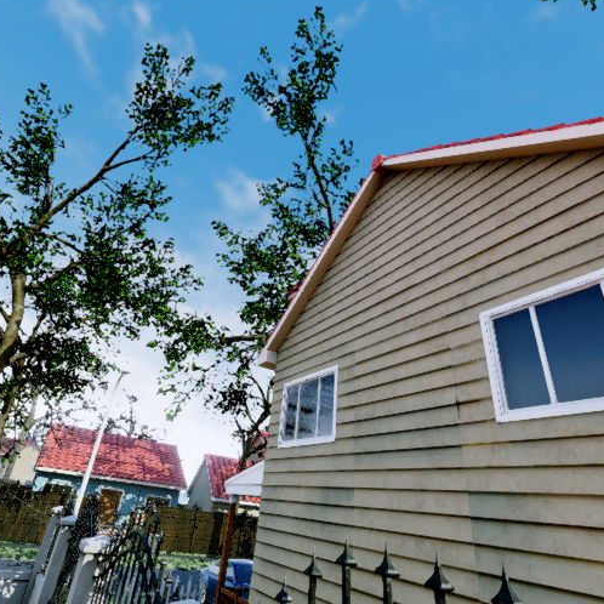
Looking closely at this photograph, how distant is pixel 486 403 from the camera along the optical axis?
4.87m

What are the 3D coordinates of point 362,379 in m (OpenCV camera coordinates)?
(1.02, 1.32, 6.90)

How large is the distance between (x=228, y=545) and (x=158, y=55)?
15.4m

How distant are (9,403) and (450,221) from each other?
87.9 feet

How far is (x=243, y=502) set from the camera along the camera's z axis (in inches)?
1278

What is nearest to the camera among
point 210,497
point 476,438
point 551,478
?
point 551,478

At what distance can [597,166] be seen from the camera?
4624 millimetres

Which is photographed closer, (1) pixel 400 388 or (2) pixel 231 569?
(1) pixel 400 388

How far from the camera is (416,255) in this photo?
6.70 metres

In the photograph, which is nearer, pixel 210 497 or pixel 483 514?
pixel 483 514

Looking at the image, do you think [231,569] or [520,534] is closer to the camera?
[520,534]

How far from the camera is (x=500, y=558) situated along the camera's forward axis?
13.9ft

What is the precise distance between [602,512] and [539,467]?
591 mm

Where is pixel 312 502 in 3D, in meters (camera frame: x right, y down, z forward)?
(0.15, 3.48, 6.97)

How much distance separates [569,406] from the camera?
4.14 meters

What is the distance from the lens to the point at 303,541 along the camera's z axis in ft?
22.4

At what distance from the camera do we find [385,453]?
5951 mm

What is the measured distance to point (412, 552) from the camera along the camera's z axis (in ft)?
16.6

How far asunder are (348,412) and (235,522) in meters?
25.0

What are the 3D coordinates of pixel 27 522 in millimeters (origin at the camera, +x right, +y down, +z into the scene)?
(-15250, 12137, 21093)

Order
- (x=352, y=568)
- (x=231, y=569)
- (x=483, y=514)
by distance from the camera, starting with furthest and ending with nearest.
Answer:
(x=231, y=569)
(x=352, y=568)
(x=483, y=514)

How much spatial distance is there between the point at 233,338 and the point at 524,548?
22227mm

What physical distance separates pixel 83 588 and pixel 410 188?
7.69 metres
